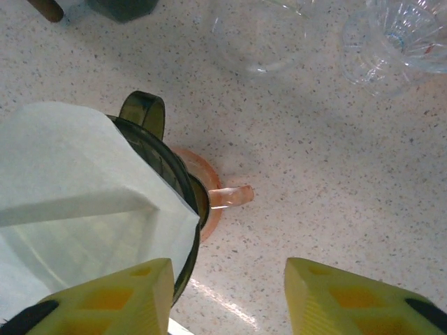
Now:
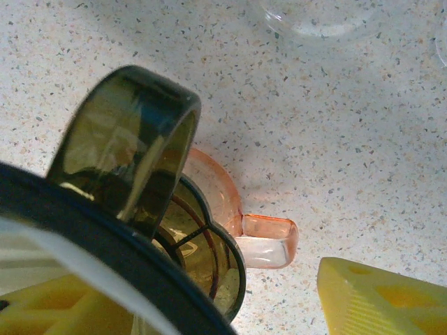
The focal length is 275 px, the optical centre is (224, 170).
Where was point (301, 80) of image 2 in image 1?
[255, 100]
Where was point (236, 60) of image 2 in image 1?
[212, 91]
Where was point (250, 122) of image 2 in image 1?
[224, 130]
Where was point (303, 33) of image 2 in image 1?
[253, 71]
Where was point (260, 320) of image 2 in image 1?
[245, 273]
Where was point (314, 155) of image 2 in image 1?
[270, 148]
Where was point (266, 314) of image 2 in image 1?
[249, 268]
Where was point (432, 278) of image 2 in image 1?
[369, 231]
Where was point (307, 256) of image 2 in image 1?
[274, 220]
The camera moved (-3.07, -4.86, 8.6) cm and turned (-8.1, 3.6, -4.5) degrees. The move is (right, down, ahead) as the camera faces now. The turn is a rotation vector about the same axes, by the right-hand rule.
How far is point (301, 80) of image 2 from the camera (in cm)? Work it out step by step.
Same point in image 1: (255, 100)
Lens distortion: small
Without the rotation = (255, 100) rotated by (8.1, -3.6, 4.5) degrees = (246, 59)
Shift in x = 246 - 301 = -55 px
Pixels from centre = 246 - 224 = 22 px
Depth = (focal length · move right - pixels from centre · move ahead) / shift = (275 · (-3.07) - 22 · 8.6) / (-55) = (-844.25 - 189.2) / (-55) = -1033.45 / (-55) = 18.8 cm
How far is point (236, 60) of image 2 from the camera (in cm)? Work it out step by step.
Same point in image 1: (212, 91)
Lens distortion: small
Without the rotation = (212, 91) rotated by (8.1, -3.6, 4.5) degrees = (202, 45)
Shift in x = 202 - 236 = -34 px
Pixels from centre = 202 - 224 = -22 px
Depth = (focal length · move right - pixels from centre · move ahead) / shift = (275 · (-3.07) - (-22) · 8.6) / (-34) = (-844.25 - (-189.2)) / (-34) = -655.05 / (-34) = 19.3 cm
